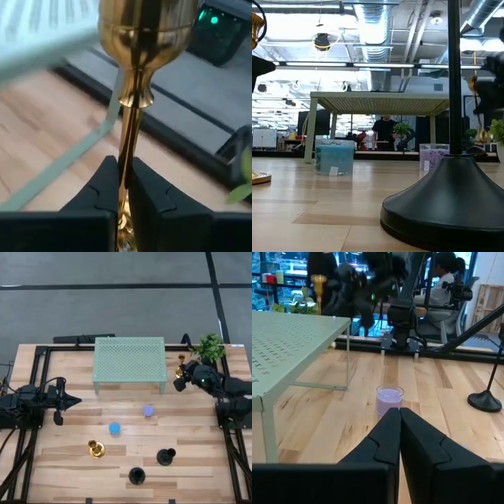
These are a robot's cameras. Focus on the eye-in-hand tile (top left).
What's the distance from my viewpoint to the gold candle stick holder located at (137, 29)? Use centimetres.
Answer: approximately 7.0 centimetres
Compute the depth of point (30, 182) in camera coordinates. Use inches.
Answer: approximately 8.6 inches
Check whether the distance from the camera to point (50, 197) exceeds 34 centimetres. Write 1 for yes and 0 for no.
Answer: 0
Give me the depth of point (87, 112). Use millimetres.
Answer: approximately 309 millimetres
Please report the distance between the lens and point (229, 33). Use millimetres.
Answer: approximately 2534 millimetres
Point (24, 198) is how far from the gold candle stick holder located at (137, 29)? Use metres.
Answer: approximately 0.194 metres
